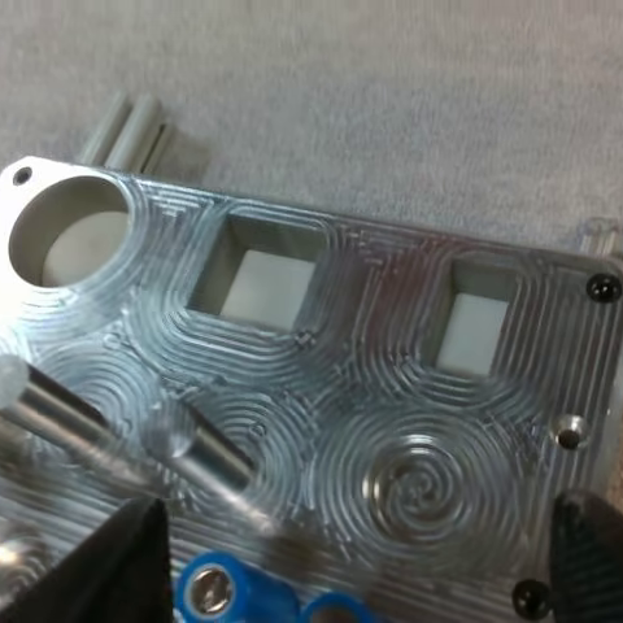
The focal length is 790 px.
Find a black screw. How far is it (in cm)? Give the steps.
Pixel: (602, 286)
Endpoints: (587, 288), (622, 288)
Size in pixels = 622 − 587 = 35 px
True size ≈ 1.0 cm
Depth = focal length × true size / size in pixels = 790 × 1.0 / 35 = 22.6 cm
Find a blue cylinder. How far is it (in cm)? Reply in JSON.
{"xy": [222, 589], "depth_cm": 18.5}
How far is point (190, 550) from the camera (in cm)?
23.8
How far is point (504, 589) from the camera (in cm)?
21.5
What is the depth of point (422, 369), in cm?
24.6
